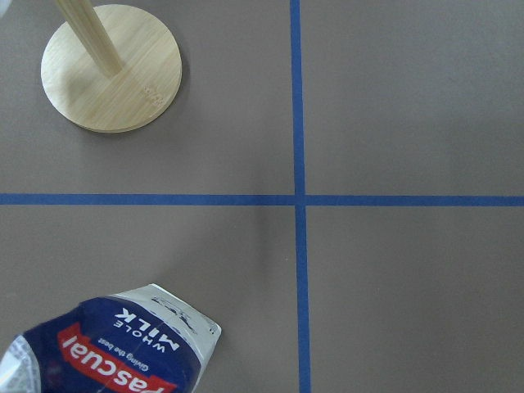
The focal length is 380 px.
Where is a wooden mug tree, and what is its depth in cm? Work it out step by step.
Position in the image: (111, 70)
Opposite edges: (43, 58), (180, 78)
Span in the image = sqrt((180 - 43)^2 + (78 - 58)^2) = 138 px
Physical span: about 13.1 cm
Distance from the camera = focal length * physical span / span in the image = 380 * 13.1 / 138 = 36.1 cm
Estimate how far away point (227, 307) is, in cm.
33.5
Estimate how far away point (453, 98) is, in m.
0.376
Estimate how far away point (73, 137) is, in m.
0.357
